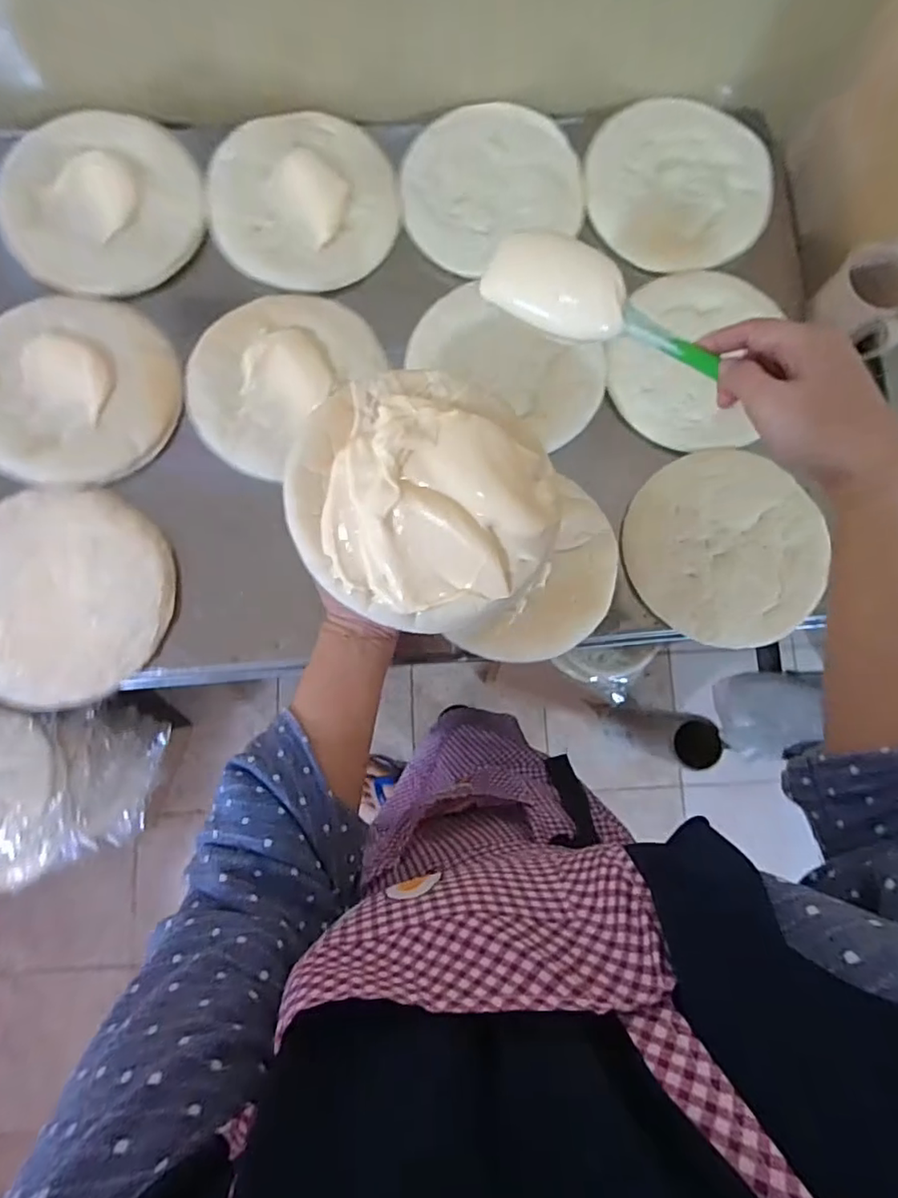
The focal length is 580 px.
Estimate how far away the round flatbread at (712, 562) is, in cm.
59.2
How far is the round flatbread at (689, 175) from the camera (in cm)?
66.3
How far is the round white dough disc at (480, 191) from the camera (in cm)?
65.1
